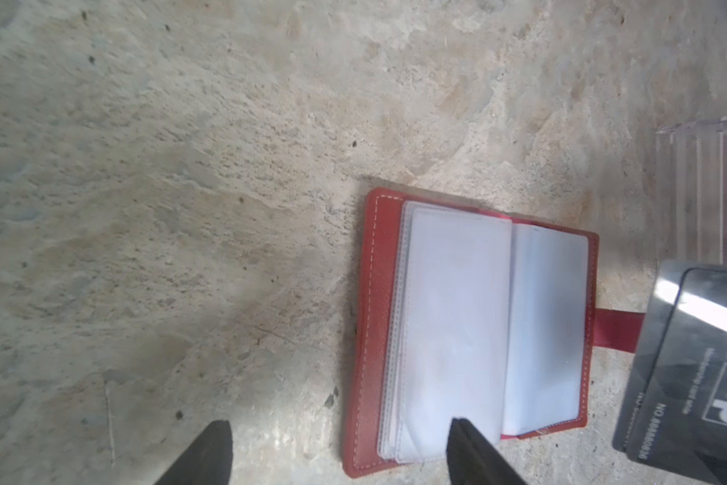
[request] To lose sight of the red card holder located at (x=617, y=335) as quickly as possible by panning, which way should the camera go, right or left?
[reply] left
[request] Suppose the picture were reflected as in a mirror. Where would the gripper sit relative to the black VIP credit card located at (x=724, y=428), right or left?
[reply] right
